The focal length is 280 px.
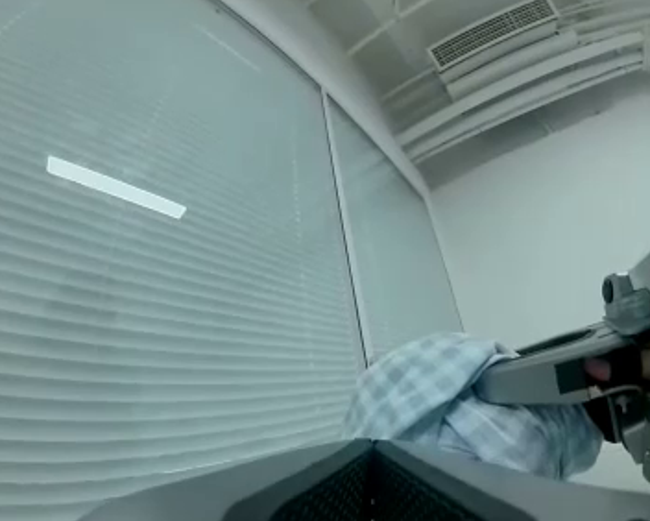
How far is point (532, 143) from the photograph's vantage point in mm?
1776

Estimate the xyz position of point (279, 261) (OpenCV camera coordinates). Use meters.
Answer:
(-0.095, 0.001, 0.596)

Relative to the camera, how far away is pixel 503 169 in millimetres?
1864

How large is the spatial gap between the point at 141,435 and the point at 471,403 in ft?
1.217

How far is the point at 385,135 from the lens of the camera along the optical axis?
1.718m

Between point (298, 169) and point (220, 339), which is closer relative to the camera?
point (220, 339)

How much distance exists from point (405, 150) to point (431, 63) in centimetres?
73.4

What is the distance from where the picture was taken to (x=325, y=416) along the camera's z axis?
1.640ft

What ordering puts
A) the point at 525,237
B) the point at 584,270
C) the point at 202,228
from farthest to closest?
1. the point at 525,237
2. the point at 584,270
3. the point at 202,228

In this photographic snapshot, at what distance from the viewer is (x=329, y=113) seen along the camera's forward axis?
1138 millimetres

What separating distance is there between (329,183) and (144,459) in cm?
82.5

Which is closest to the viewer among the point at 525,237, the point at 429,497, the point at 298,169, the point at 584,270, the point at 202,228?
the point at 429,497

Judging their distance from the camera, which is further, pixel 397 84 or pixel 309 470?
pixel 397 84

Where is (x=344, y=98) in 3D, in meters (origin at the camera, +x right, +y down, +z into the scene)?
(0.077, -0.815, 1.345)

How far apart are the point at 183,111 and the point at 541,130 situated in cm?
243.4

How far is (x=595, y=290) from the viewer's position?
115.3 cm

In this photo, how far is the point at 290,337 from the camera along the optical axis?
53.1cm

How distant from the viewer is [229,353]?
422 millimetres

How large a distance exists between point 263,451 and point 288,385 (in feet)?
0.419

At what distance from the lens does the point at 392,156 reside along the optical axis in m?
1.670

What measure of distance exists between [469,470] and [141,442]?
37.8 cm

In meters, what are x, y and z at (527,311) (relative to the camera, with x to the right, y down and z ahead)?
(1.194, 0.268, 1.367)

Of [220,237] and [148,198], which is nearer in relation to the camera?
[148,198]
